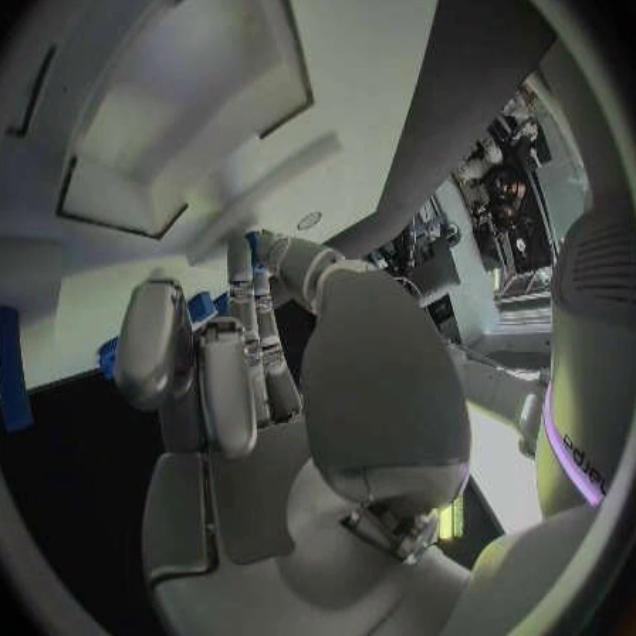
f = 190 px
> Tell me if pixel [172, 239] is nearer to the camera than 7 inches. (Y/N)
Y
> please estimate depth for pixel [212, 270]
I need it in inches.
5.4 inches
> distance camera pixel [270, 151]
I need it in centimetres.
7.2 centimetres
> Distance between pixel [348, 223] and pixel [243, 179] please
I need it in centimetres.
17.2 centimetres
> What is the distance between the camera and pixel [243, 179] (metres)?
0.078 metres
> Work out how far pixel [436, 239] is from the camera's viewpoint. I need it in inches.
49.7 inches
